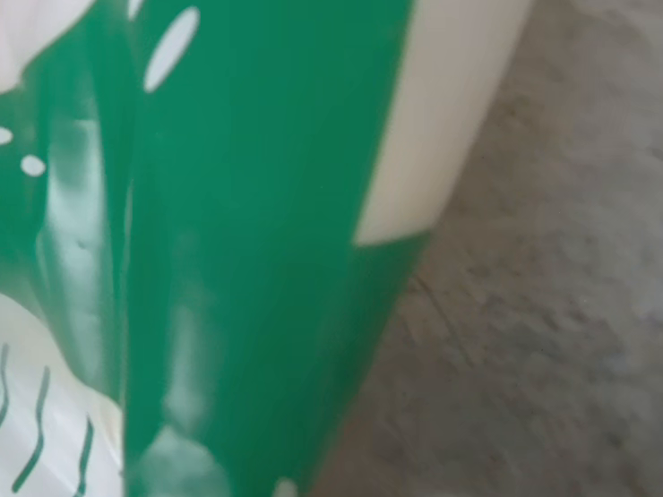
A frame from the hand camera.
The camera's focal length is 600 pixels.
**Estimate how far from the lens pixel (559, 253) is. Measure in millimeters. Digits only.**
91

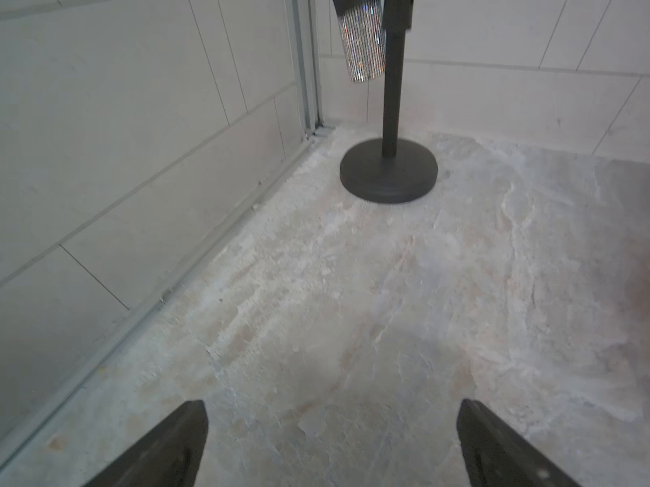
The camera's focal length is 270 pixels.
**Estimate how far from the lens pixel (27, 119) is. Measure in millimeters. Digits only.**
194

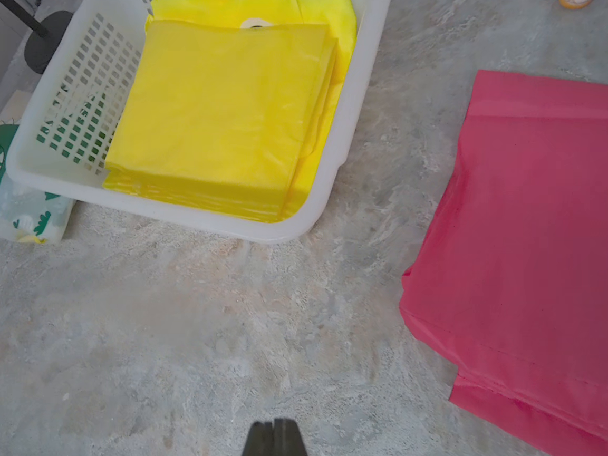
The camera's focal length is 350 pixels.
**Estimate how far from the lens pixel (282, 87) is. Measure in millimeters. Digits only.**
352

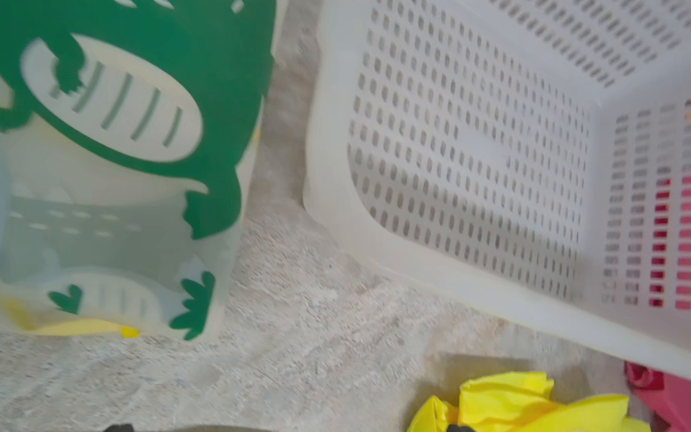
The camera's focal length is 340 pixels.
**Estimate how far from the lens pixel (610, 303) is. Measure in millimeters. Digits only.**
319

